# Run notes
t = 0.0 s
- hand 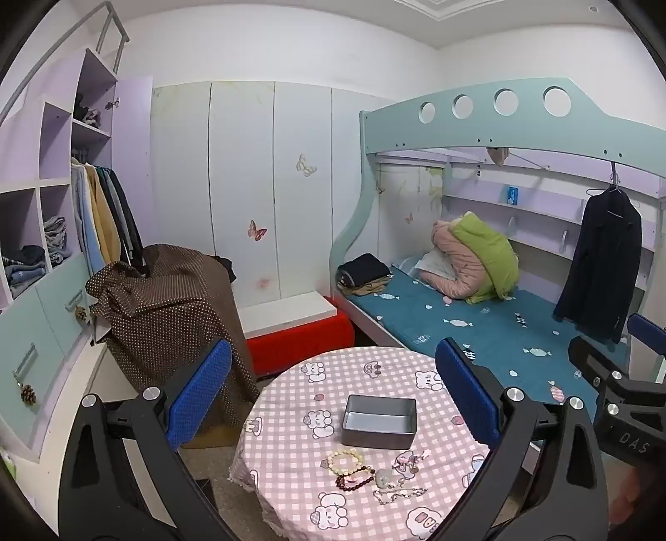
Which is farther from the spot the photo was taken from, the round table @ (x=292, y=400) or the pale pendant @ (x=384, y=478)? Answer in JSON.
{"result": "round table"}
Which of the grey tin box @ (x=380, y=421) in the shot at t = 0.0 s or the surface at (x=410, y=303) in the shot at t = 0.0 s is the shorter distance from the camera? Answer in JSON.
{"result": "grey tin box @ (x=380, y=421) in the shot at t = 0.0 s"}
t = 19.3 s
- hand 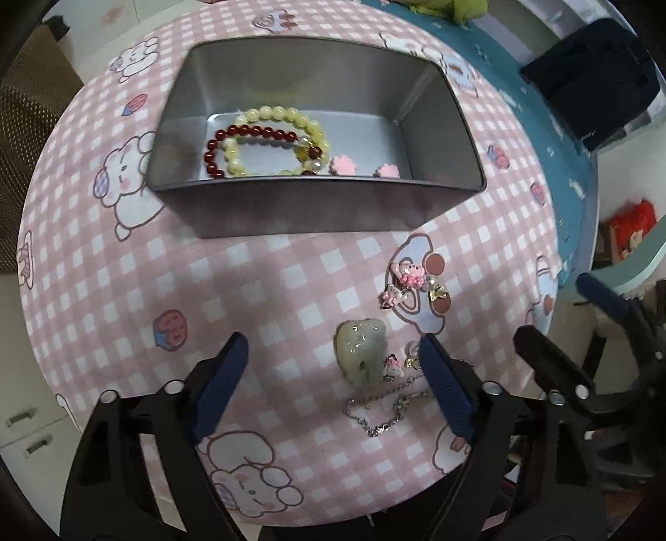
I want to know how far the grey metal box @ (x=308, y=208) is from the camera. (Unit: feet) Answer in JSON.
{"result_ft": 0.4}
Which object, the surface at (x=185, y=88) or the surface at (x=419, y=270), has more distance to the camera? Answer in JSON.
{"result": "surface at (x=419, y=270)"}
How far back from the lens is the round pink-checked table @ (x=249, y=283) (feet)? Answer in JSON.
{"result_ft": 0.4}
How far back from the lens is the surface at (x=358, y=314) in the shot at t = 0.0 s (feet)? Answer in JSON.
{"result_ft": 5.2}
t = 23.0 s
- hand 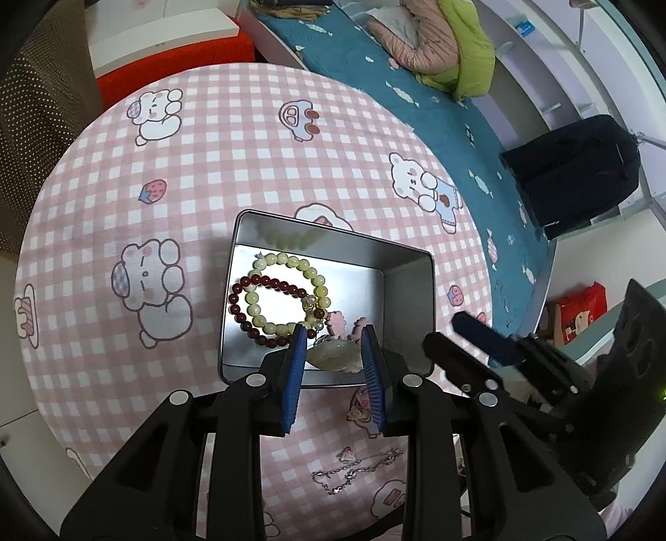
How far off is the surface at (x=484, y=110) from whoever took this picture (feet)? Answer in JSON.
{"result_ft": 4.0}
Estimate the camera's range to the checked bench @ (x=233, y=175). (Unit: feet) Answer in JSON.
{"result_ft": 0.7}
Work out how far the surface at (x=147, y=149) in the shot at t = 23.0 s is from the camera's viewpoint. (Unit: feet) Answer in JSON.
{"result_ft": 0.5}
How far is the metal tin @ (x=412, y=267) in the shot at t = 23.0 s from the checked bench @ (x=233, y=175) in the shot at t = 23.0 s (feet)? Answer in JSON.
{"result_ft": 0.6}
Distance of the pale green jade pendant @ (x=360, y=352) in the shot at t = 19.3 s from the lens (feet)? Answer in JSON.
{"result_ft": 0.5}
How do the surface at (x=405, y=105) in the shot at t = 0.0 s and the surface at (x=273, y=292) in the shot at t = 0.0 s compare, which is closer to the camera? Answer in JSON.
{"result": "surface at (x=405, y=105) in the shot at t = 0.0 s"}
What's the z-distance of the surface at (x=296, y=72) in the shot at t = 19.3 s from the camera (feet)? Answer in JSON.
{"result_ft": 0.4}
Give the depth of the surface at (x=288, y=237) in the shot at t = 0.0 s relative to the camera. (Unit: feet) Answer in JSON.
{"result_ft": 5.4}
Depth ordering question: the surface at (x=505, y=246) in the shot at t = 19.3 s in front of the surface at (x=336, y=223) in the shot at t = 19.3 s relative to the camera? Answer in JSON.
{"result": false}
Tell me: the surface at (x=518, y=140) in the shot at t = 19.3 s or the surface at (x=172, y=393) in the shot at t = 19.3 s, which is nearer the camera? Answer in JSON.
{"result": "surface at (x=172, y=393) in the shot at t = 19.3 s"}
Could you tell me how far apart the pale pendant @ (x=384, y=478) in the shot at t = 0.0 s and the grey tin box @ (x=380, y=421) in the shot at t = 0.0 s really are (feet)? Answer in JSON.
{"result_ft": 0.5}
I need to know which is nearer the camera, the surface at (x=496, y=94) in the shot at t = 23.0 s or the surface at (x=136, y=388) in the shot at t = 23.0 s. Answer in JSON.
{"result": "surface at (x=136, y=388) in the shot at t = 23.0 s"}
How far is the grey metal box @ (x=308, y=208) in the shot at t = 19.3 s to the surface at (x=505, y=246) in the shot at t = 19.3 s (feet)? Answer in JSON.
{"result_ft": 0.6}
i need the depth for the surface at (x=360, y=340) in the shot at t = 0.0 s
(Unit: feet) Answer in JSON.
{"result_ft": 5.5}
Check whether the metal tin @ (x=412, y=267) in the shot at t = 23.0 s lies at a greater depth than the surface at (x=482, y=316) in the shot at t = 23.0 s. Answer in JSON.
{"result": false}
